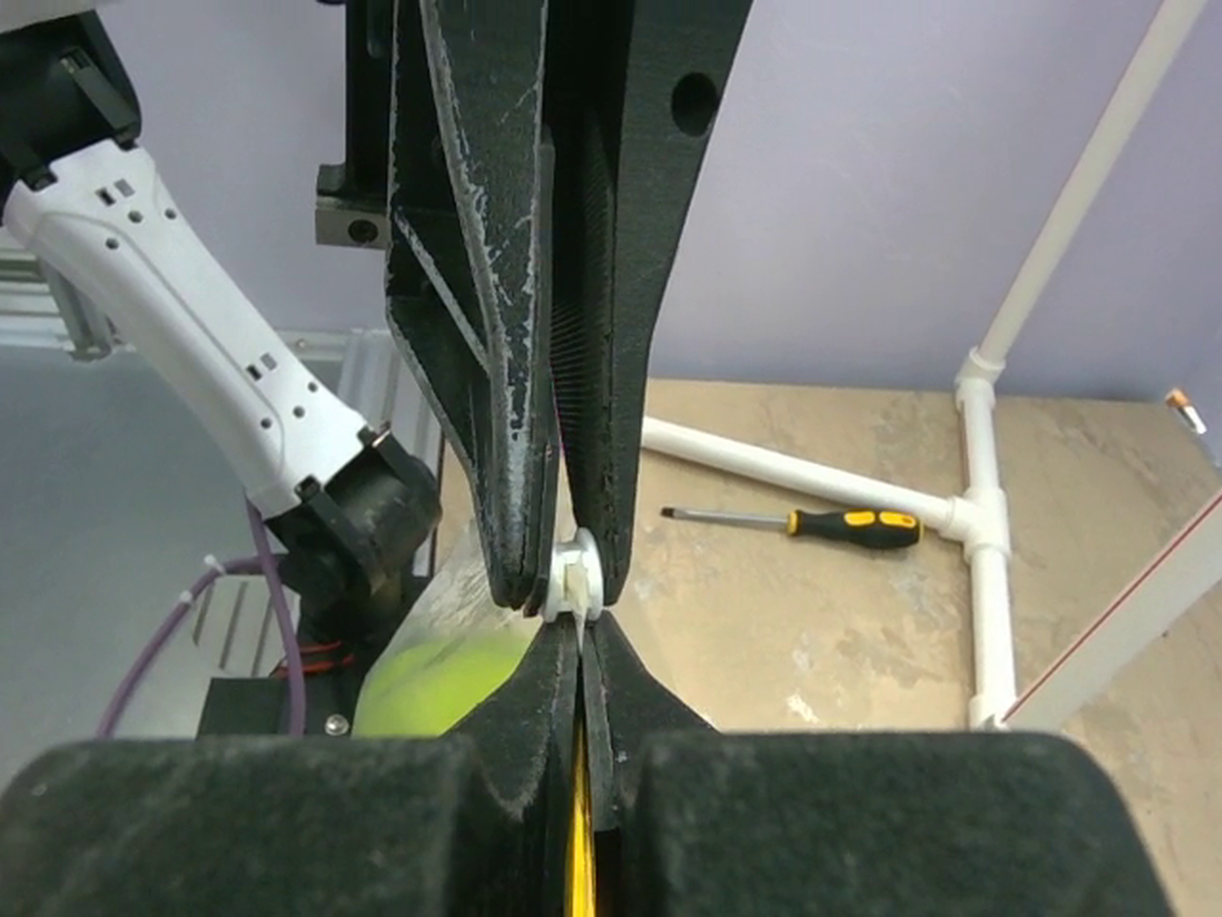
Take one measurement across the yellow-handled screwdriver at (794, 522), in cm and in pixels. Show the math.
Actual size ≈ 20.0 cm
Endpoints: (661, 510), (922, 534)
Apparent size = √((922 - 661)² + (534 - 510)²) = 262 px
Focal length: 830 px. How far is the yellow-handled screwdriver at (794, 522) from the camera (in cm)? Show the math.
Depth = focal length · actual size / apparent size = 830 · 20.0 / 262 = 63.4 cm
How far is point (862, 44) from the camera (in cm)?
59.1
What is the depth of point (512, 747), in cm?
7.8
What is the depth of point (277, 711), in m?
0.501
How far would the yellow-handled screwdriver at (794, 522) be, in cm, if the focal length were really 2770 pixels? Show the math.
Depth = focal length · actual size / apparent size = 2770 · 20.0 / 262 = 211.5 cm
